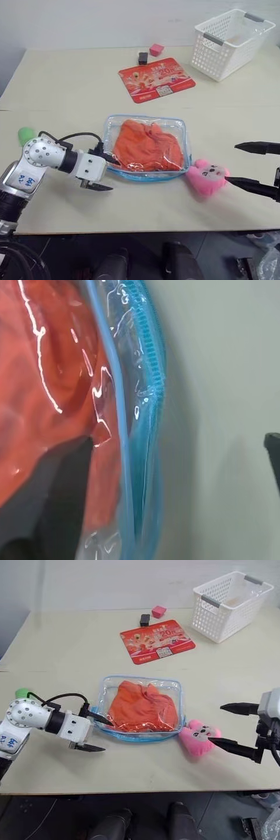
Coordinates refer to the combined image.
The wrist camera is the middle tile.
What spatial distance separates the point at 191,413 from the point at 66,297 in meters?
0.082

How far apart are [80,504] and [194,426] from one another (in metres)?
0.073

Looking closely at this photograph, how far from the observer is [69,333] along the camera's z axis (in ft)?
0.460

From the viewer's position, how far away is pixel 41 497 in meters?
0.063

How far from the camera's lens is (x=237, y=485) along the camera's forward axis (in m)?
0.122

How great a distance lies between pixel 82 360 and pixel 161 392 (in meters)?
0.044

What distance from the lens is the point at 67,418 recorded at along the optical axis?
13.1 cm

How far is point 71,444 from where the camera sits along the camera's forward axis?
8.4 centimetres

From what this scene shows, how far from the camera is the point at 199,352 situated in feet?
0.484

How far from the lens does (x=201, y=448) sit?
13.3cm

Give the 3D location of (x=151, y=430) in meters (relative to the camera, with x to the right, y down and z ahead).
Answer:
(0.004, 0.004, 0.109)

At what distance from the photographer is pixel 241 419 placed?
0.426ft

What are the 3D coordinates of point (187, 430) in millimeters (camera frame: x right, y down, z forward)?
(22, 5, 138)

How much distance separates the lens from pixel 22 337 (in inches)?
5.78

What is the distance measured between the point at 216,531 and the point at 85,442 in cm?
6.8

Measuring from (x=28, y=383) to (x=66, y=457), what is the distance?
77 mm

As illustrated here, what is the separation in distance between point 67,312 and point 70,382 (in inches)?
1.43

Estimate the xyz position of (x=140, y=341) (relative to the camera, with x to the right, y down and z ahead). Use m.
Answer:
(0.000, -0.032, 0.122)
